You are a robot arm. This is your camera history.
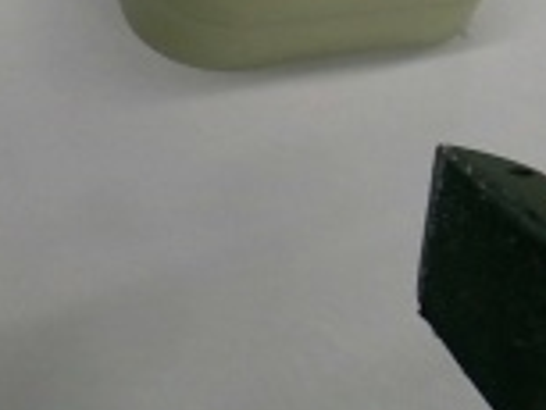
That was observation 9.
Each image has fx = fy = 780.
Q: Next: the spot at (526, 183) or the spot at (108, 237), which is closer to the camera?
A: the spot at (526, 183)
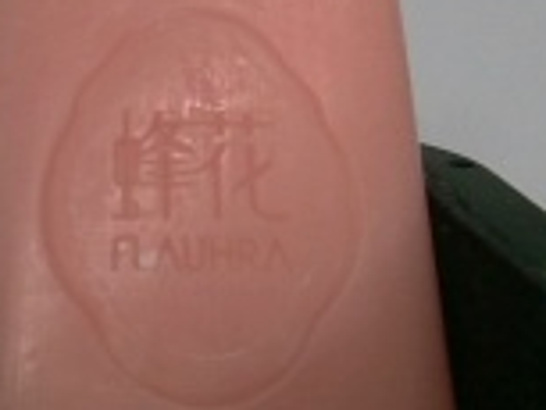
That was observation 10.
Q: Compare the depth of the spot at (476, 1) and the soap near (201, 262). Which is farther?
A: the spot at (476, 1)
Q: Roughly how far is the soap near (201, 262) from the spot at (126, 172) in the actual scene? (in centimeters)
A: approximately 1.2 centimetres
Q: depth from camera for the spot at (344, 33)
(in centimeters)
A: approximately 8.9 centimetres
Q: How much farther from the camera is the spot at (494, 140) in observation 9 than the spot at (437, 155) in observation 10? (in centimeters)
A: 7.8 centimetres
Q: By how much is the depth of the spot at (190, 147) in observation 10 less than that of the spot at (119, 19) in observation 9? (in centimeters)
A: 8.7 centimetres
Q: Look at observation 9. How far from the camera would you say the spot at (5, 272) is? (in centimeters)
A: approximately 13.2 centimetres
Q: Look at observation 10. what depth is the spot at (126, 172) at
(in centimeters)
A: approximately 7.9 centimetres
